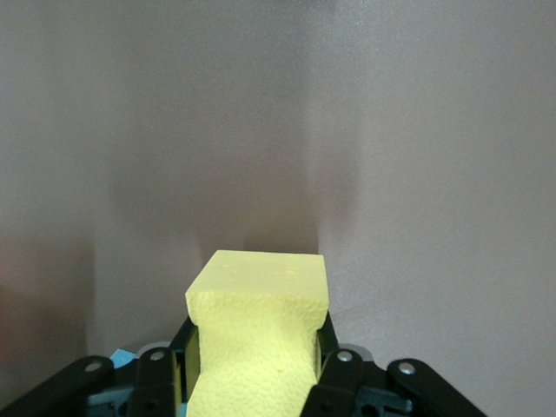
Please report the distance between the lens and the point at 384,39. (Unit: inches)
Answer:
7.2
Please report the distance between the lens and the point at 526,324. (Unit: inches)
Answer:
8.0
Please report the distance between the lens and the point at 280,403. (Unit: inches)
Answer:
5.5
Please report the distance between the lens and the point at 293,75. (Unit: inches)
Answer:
7.4
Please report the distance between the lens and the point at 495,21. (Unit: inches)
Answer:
7.1
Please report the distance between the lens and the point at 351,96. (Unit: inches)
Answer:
7.4
